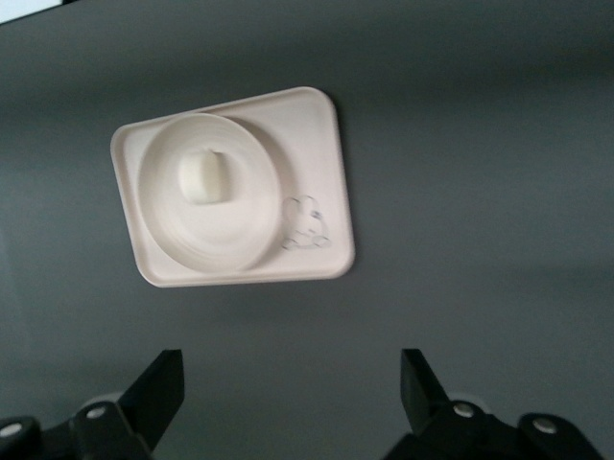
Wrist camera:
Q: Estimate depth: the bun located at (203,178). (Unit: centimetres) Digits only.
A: 45.9
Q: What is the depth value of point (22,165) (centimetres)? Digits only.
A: 54.7
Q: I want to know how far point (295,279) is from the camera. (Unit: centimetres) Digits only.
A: 46.1
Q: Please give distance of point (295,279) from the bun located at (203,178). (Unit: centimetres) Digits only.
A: 16.9
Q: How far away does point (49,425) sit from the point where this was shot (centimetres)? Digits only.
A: 63.6
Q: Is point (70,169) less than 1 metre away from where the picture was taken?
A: yes
